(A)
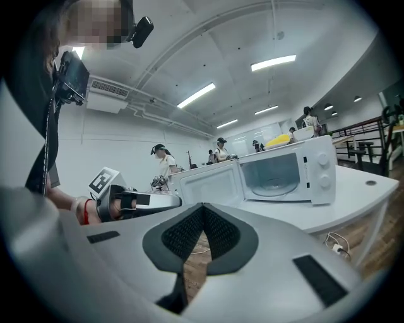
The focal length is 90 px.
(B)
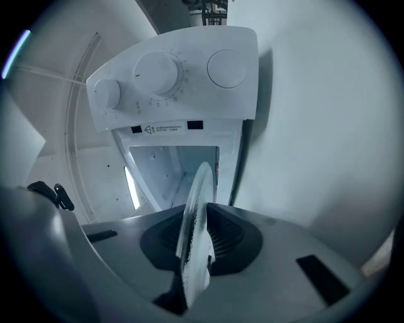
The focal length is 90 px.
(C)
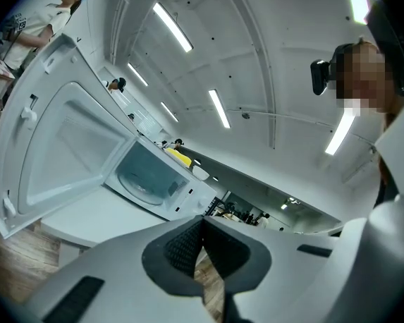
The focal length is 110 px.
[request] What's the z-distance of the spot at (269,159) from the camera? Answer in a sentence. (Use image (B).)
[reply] The camera is 0.09 m from the spot at (269,159).
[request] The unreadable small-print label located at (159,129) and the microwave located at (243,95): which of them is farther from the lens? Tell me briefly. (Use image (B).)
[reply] The unreadable small-print label.
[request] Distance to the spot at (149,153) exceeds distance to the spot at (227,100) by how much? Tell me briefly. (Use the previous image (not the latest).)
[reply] By about 0.16 m.
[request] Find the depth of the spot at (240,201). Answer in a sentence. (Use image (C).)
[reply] The spot at (240,201) sits about 4.33 m away.
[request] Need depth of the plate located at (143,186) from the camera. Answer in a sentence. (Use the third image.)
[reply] The depth is 0.50 m.
